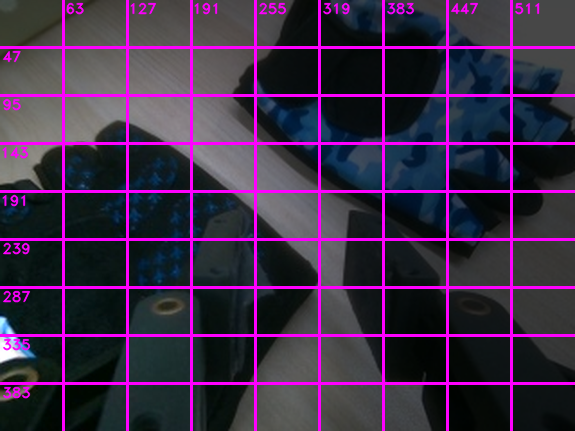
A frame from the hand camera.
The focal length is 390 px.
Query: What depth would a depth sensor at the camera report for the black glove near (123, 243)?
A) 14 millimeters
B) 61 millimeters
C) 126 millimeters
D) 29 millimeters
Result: C) 126 millimeters
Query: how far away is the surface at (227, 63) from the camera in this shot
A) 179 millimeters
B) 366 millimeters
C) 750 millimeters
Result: A) 179 millimeters
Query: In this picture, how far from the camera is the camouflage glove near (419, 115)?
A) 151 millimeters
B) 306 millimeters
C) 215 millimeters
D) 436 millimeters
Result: A) 151 millimeters
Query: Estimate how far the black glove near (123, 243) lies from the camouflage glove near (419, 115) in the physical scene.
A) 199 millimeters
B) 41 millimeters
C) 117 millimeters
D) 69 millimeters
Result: C) 117 millimeters
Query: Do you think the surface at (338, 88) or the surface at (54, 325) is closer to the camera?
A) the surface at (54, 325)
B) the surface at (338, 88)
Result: A) the surface at (54, 325)
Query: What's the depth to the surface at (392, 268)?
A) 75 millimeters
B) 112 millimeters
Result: A) 75 millimeters
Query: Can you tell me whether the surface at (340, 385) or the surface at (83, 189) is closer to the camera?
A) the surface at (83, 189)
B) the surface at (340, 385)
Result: B) the surface at (340, 385)
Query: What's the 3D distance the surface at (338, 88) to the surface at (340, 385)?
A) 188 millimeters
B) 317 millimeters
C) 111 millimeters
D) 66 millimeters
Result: C) 111 millimeters
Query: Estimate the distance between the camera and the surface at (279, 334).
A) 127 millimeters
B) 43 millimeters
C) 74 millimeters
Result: A) 127 millimeters
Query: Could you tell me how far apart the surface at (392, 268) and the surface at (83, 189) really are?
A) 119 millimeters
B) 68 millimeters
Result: A) 119 millimeters
